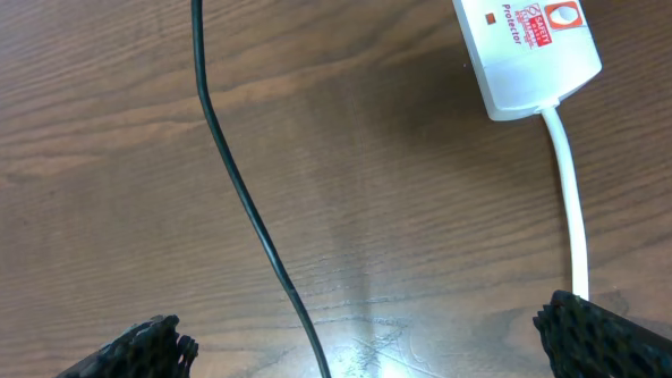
> Say the move that gets the fingers lined up with the socket at pixel <527, 48>.
The alignment correction needed for the socket at pixel <527, 48> in the end effector's frame is 10.6 centimeters to the right and 6.5 centimeters up.
